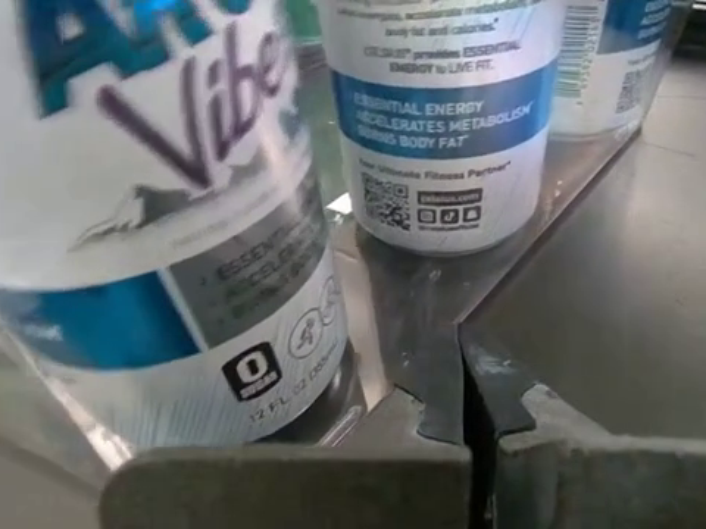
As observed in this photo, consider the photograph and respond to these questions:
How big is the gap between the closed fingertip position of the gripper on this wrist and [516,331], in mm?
33

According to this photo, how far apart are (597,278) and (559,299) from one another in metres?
0.02

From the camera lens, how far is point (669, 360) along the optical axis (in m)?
0.12

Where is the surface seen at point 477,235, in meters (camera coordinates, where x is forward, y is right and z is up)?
(0.148, 0.040, 0.009)

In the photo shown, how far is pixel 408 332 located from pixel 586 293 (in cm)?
5.6

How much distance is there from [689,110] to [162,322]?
0.780 feet

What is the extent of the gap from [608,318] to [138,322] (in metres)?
0.12

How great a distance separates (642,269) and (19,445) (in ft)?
0.61

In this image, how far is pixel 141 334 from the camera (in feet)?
0.28

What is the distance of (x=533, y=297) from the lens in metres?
0.14

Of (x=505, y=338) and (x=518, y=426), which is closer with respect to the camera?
(x=518, y=426)

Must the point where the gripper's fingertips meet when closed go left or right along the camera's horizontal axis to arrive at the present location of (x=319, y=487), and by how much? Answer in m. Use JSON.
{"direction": "left", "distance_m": 0.023}

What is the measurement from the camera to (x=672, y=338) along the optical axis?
0.12 metres

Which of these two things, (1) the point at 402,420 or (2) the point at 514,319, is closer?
(1) the point at 402,420

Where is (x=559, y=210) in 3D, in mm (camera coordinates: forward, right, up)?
(165, 74, 19)

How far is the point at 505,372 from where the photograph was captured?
0.08 m

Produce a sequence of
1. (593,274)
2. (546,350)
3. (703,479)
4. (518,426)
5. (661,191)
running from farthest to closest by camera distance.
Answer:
1. (661,191)
2. (593,274)
3. (546,350)
4. (518,426)
5. (703,479)

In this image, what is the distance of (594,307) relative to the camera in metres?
0.13

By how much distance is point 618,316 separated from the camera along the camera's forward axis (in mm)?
130

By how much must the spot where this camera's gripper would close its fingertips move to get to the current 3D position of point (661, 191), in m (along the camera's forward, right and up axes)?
(0.061, 0.095, 0.046)

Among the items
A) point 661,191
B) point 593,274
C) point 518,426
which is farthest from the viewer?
point 661,191

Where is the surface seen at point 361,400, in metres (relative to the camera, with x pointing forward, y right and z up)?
(0.125, 0.002, -0.036)

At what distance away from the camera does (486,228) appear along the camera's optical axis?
0.15 m

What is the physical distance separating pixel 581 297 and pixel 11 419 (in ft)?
0.54

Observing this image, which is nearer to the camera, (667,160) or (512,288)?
(512,288)

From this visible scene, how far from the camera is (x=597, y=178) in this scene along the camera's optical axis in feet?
0.58

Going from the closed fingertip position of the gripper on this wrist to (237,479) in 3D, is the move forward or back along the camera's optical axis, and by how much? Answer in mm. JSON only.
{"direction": "back", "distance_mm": 72}
